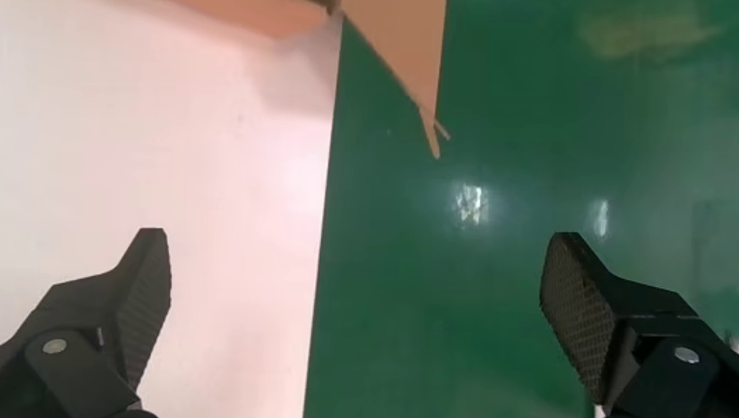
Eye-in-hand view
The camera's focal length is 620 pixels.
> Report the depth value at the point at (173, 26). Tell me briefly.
Approximately 0.294 m.
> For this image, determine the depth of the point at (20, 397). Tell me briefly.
Maybe 0.096 m.
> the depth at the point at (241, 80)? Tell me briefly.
The point at (241, 80) sits about 0.315 m away.
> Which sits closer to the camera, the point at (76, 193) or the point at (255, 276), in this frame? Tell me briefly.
The point at (76, 193), by the look of it.
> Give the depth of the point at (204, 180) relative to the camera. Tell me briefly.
0.303 m from the camera.
